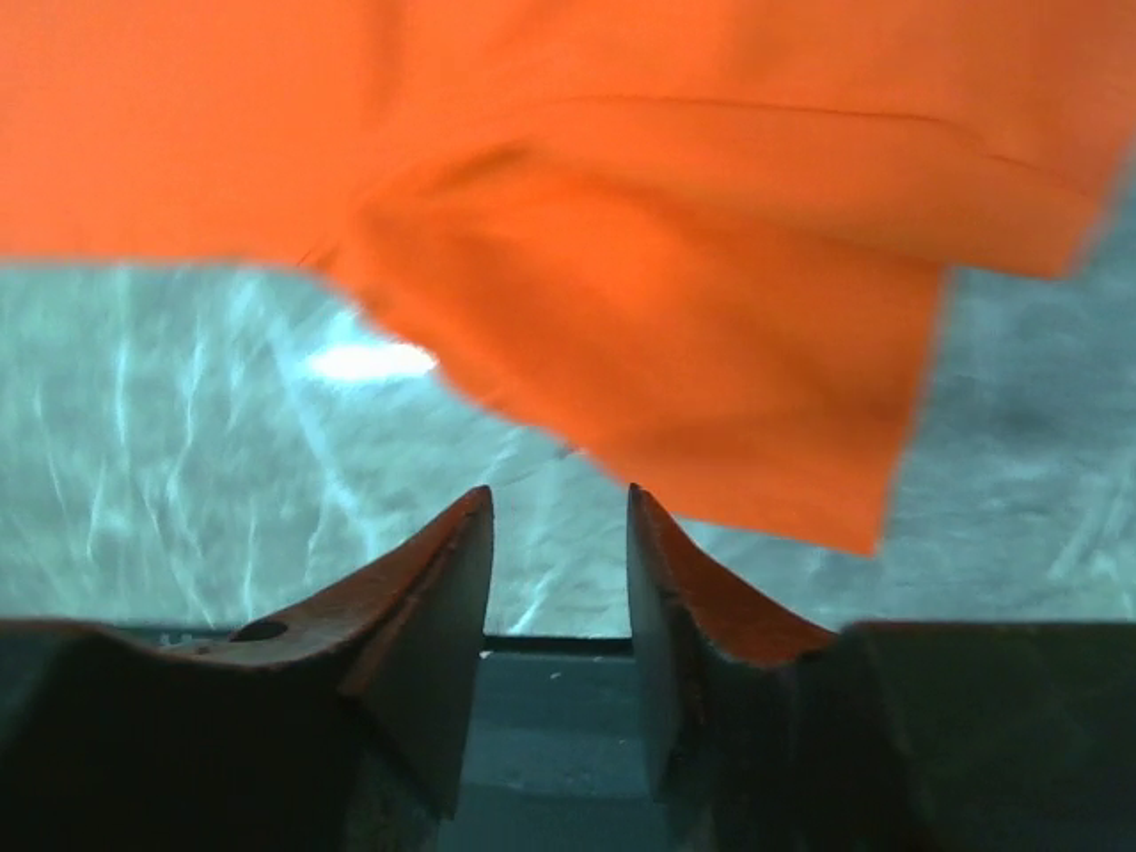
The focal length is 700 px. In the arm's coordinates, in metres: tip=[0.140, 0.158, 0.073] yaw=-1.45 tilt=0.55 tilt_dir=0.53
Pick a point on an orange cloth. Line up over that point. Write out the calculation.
Orange cloth: pixel (668, 229)
Spot straight below the gripper: (617, 406)
Gap right in the image ~ 0.014 m
Gap up in the image ~ 0.052 m
Image right, in the arm's axes = (cos(yaw), sin(yaw)) = (cos(-1.45), sin(-1.45)) = (0.121, -0.993)
Image up, in the arm's axes = (-sin(yaw), cos(yaw)) = (0.993, 0.121)
Move = gap right * image right + gap up * image up = 0.014 * (0.121, -0.993) + 0.052 * (0.993, 0.121) = (0.053, -0.008) m
Goal = tip + move = (0.140, 0.158) + (0.053, -0.008) = (0.193, 0.150) m
Distance to move = sqrt(0.053**2 + (-0.008)**2) = 0.054 m
Lined up before the move (within 0.02 m)? 0.054 >= 0.02, so no
